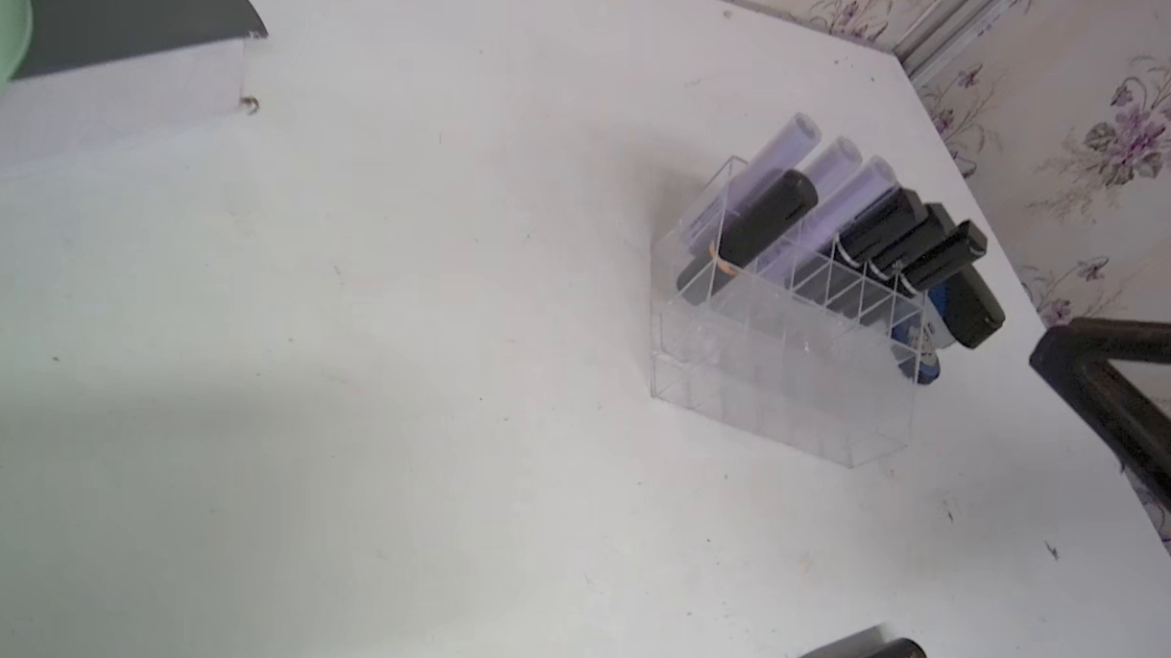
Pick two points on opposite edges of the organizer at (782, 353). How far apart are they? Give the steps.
Actual size ≈ 10.5 cm
Opposite edges: (718, 420), (842, 263)
Size in the image = √((842 − 718)² + (420 − 263)²) = 200 px
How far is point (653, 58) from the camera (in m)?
0.465
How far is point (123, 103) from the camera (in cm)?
24.7
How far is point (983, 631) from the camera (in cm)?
38.3
